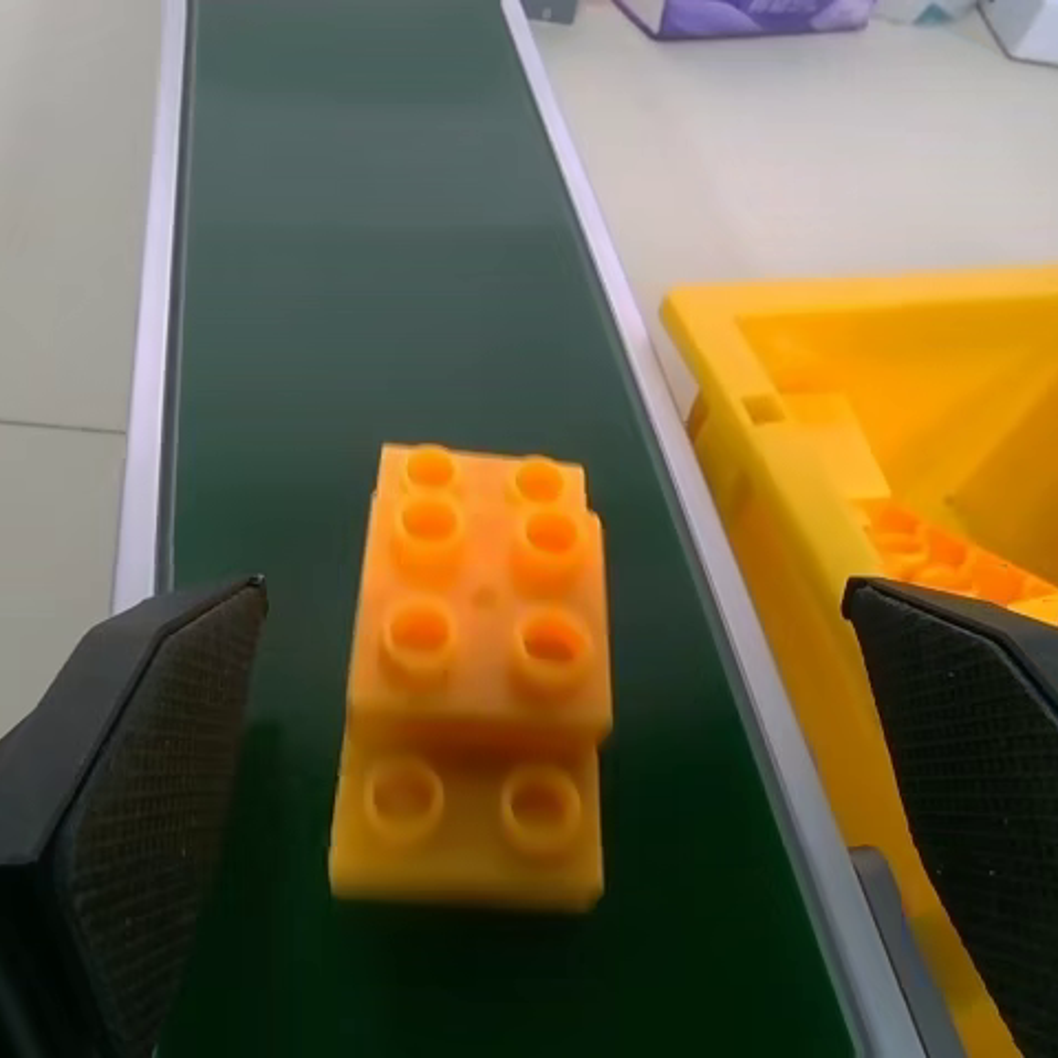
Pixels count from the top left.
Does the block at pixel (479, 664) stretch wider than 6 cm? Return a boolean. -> False
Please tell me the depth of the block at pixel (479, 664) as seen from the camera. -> 9.9 cm.
